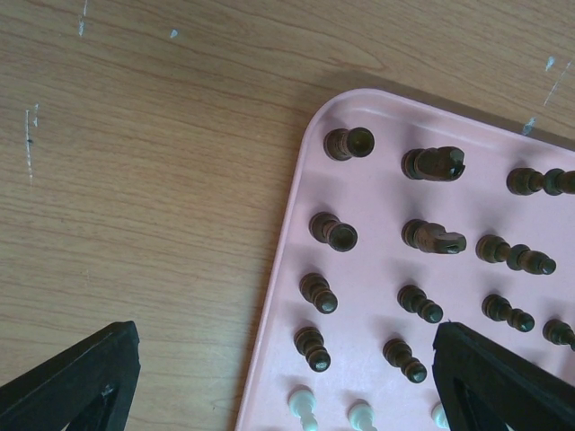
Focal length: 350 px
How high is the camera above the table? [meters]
The camera is at 0.183 m.
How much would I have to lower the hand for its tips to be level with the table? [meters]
I'd estimate 0.097 m.
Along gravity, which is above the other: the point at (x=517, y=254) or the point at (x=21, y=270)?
It's the point at (x=517, y=254).
